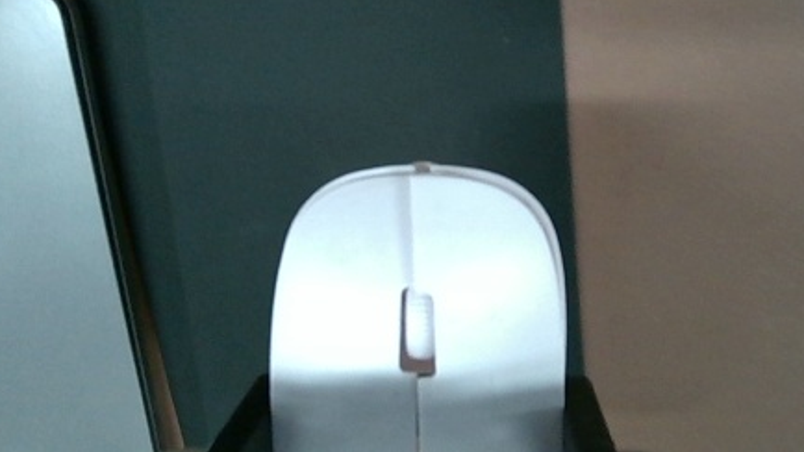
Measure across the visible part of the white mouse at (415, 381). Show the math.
Physical size ~ 5.9 cm
Edge pixels: (271, 381), (562, 381)
Apparent size = 562 - 271 = 291 px
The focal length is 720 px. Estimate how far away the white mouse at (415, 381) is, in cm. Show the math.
Depth = focal length * physical size / apparent size = 720 * 5.9 / 291 = 14.6 cm
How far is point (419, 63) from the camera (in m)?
0.234
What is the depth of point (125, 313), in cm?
25.8
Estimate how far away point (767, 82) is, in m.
0.227
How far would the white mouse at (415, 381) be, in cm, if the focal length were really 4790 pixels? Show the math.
Depth = focal length * physical size / apparent size = 4790 * 5.9 / 291 = 97.1 cm
